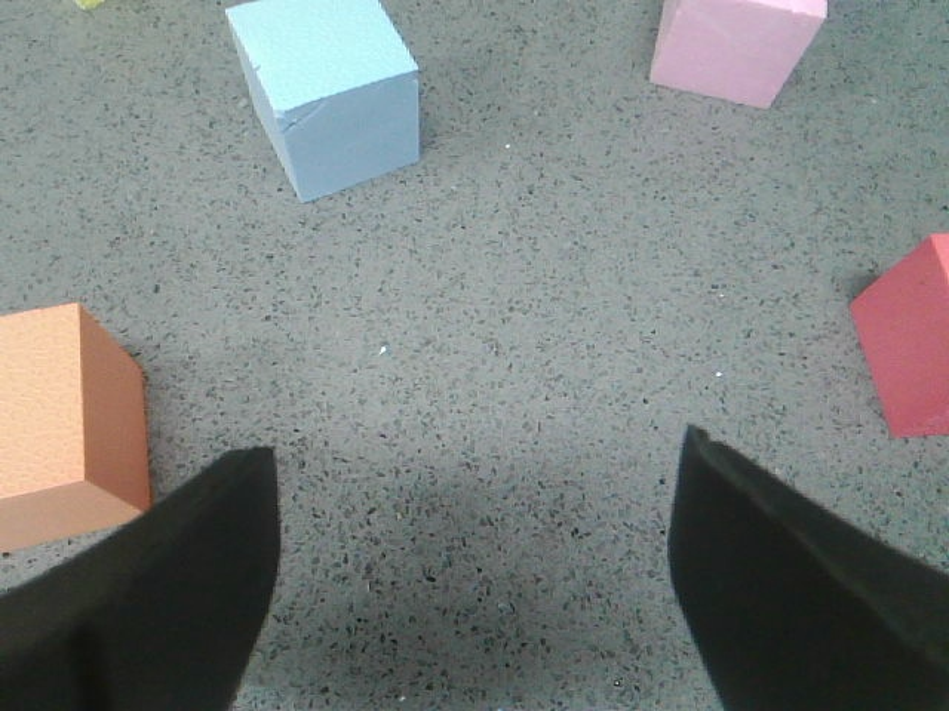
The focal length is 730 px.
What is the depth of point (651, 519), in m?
0.28
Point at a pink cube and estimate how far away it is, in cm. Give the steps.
Location: (733, 51)
Edges: (654, 54), (802, 54)
Apparent size = 802 - 654 = 148 px
True size ~ 6.7 cm
Depth = focal length * true size / apparent size = 730 * 6.7 / 148 = 33.0 cm
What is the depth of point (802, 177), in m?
0.36
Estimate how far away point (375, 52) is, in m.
0.29
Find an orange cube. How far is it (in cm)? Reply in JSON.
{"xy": [74, 437], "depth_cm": 21.9}
